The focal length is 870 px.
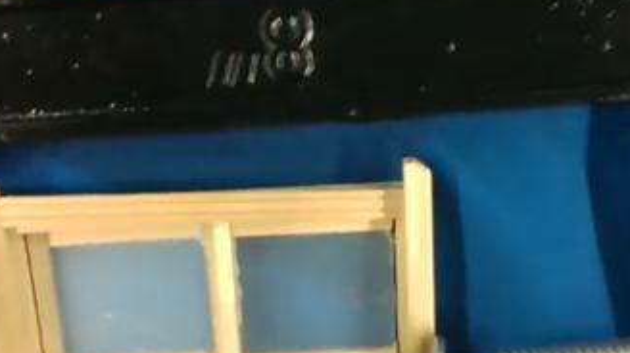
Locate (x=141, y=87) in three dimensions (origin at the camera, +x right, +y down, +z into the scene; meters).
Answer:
(-0.050, -0.026, 0.255)

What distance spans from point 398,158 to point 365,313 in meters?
0.051

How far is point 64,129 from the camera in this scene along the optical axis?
256 mm

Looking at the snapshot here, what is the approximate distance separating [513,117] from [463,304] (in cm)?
6.1

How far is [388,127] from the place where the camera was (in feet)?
0.871

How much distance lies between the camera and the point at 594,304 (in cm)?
27.0

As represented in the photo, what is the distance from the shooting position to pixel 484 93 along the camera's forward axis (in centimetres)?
25.1

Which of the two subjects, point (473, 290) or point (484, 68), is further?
point (473, 290)

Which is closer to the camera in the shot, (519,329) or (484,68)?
(484,68)

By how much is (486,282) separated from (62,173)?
136 mm

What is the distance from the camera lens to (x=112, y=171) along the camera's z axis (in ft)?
0.886

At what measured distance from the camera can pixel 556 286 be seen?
0.886ft

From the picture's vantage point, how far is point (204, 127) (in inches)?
10.15

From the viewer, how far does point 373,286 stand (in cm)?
27.1

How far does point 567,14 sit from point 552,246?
0.071 meters

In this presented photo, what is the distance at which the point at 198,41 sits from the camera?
0.254 metres

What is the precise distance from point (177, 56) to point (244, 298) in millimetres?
78

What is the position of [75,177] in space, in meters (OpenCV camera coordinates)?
(-0.073, 0.000, 0.270)

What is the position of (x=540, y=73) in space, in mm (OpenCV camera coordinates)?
(65, -30, 250)

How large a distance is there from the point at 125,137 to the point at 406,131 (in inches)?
3.37
